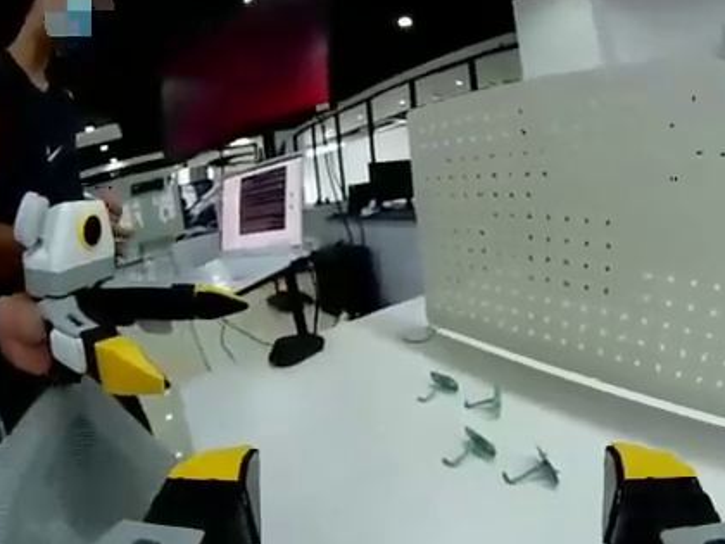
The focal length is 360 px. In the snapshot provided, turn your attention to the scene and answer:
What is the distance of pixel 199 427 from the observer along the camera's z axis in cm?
42.4

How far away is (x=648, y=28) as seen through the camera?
61.25 inches

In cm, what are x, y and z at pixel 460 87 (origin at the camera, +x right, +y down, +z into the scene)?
(105.8, -219.1, 378.9)

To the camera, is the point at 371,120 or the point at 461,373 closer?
the point at 461,373

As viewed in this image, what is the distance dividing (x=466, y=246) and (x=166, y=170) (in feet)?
20.323

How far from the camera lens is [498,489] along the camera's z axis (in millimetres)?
261

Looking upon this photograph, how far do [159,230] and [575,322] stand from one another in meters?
6.205

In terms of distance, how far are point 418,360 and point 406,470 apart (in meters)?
0.228

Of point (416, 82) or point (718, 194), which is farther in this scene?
point (416, 82)

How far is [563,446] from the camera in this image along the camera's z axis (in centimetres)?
28.8

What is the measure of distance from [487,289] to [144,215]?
619.2 centimetres

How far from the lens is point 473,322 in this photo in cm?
52.9

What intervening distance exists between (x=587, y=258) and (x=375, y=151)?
5.060 metres

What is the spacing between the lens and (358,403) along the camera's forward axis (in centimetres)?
43.9

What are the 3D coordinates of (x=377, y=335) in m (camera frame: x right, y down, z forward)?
(0.025, 0.112, 0.638)

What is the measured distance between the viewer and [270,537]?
247mm

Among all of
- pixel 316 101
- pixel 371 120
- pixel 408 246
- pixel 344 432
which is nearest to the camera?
pixel 344 432

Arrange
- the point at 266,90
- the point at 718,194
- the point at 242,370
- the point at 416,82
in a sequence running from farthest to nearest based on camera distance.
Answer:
the point at 416,82 → the point at 266,90 → the point at 242,370 → the point at 718,194

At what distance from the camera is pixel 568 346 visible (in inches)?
15.33

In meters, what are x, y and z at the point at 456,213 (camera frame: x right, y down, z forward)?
(0.133, -0.085, 0.507)

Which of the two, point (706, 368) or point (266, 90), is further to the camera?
point (266, 90)

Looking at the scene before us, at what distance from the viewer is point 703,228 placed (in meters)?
0.223

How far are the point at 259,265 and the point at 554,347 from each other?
66.6 centimetres
